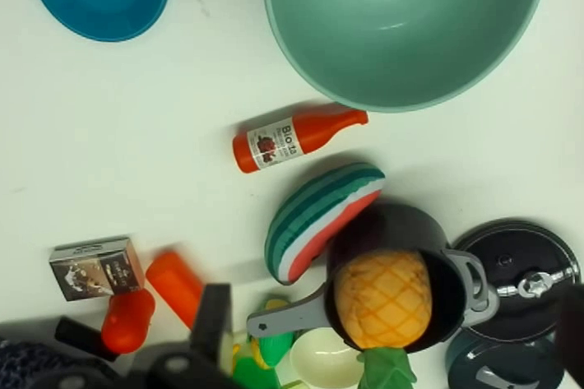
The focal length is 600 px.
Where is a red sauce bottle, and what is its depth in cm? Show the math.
Pixel: (313, 132)
Opposite edges: (293, 114), (306, 153)
Size in pixels = sqrt((306 - 293)^2 + (153 - 114)^2) = 41 px
Physical size ≈ 3.3 cm
Distance from the camera = focal length * physical size / size in pixels = 600 * 3.3 / 41 = 48.3 cm
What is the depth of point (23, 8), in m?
0.451
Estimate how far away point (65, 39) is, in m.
0.463
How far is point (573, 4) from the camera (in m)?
0.446
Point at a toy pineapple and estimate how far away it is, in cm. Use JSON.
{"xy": [383, 298], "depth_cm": 48.4}
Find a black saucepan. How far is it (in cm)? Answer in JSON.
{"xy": [391, 227], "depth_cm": 49.7}
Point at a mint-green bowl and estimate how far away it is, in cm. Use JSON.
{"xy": [404, 21], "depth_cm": 43.6}
